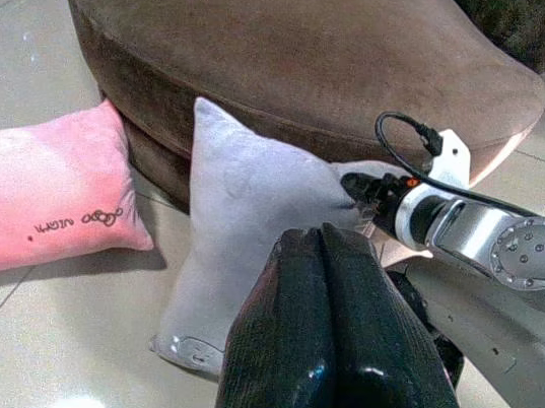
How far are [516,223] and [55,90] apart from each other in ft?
2.99

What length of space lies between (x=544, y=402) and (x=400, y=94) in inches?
13.25

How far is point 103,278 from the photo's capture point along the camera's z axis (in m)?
0.66

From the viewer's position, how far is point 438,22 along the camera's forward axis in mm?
587

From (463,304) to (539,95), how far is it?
1.292ft

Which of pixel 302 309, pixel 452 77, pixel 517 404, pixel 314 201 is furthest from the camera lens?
pixel 452 77

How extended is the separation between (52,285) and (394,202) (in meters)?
0.54

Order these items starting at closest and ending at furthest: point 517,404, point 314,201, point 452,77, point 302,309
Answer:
point 302,309 → point 517,404 → point 314,201 → point 452,77

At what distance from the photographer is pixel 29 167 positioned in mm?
596

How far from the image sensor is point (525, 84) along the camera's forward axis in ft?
1.90

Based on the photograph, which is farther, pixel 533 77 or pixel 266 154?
pixel 533 77

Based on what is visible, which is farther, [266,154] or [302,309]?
[266,154]

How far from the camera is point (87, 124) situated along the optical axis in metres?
0.65

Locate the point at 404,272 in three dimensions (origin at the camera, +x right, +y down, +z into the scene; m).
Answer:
(0.141, 0.073, 0.438)

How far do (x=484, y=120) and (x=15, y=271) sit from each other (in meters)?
0.71

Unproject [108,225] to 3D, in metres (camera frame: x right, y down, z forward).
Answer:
(-0.239, 0.032, 0.602)

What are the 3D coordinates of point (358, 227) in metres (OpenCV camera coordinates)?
(0.092, 0.025, 0.438)

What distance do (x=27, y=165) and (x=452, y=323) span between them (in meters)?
0.59

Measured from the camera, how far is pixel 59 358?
586mm

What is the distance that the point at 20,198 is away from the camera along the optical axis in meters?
0.58

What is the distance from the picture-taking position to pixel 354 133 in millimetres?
479

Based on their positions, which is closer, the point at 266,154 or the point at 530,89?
the point at 266,154

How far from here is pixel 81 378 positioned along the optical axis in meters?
0.58
